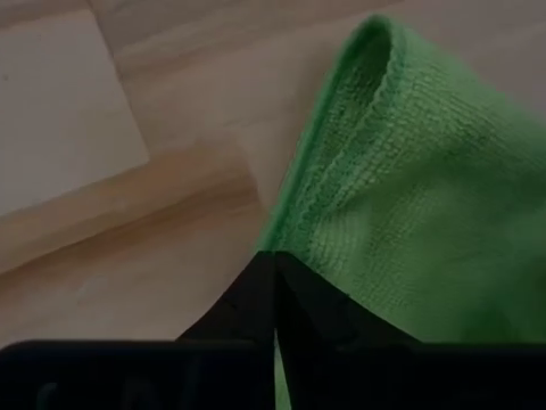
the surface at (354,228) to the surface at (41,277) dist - 9.0 centimeters.
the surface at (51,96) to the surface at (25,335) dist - 6.4 centimeters.
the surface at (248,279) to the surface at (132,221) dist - 3.8 centimeters.
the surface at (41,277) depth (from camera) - 9.3 centimeters.
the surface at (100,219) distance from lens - 9.6 centimeters.
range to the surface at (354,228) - 11.4 centimeters.
